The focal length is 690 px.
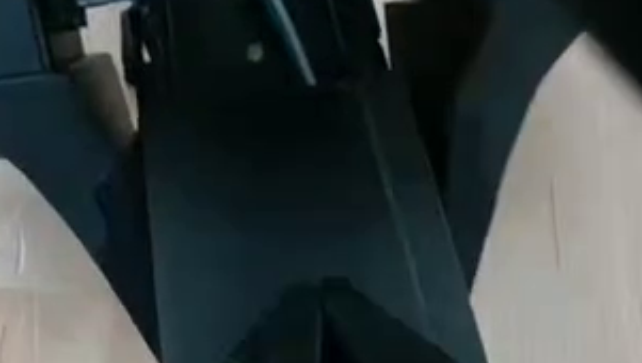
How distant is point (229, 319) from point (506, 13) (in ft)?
0.23

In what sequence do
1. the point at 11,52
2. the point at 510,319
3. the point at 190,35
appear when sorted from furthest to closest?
the point at 510,319, the point at 190,35, the point at 11,52

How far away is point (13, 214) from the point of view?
0.17 m

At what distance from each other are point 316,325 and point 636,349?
10.5 centimetres

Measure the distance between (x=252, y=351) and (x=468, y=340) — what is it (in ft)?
0.14

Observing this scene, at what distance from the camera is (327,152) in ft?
0.40

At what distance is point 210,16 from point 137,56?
1.6cm

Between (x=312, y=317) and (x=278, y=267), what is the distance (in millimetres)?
25

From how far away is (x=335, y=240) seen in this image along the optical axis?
114 mm

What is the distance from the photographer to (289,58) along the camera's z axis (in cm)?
12.7

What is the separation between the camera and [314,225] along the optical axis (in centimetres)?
11.5

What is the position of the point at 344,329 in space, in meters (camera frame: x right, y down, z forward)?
(0.003, 0.018, 0.085)

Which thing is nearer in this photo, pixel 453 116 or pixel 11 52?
pixel 11 52

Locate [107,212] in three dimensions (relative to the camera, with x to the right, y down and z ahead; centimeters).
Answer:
(-3.8, 0.5, 11.8)

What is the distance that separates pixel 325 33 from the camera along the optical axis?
128 millimetres

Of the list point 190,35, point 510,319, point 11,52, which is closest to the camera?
point 11,52

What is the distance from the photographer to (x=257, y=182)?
118 mm

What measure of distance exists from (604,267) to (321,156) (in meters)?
0.08

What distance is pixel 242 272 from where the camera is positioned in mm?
112

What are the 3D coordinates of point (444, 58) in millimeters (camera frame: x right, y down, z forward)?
(22, -23, 131)

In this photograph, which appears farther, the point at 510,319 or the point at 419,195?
the point at 510,319

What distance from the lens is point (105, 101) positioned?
0.398ft
